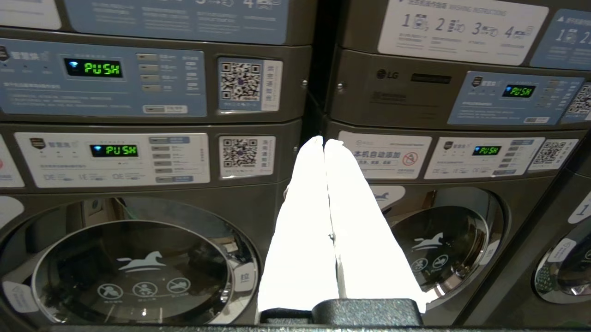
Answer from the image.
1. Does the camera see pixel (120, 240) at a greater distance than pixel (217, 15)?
Yes.
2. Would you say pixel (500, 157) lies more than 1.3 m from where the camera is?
No.
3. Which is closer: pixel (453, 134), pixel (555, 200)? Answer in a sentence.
Of the two, pixel (453, 134) and pixel (555, 200), the one nearest the camera is pixel (453, 134).
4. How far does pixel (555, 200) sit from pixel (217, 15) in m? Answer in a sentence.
Measured in 3D, the distance from pixel (217, 15) to pixel (555, 200) is 0.998 m.
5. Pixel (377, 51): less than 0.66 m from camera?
Yes.
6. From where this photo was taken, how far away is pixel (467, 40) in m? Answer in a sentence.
Pixel (467, 40) has a depth from the camera of 0.503 m.
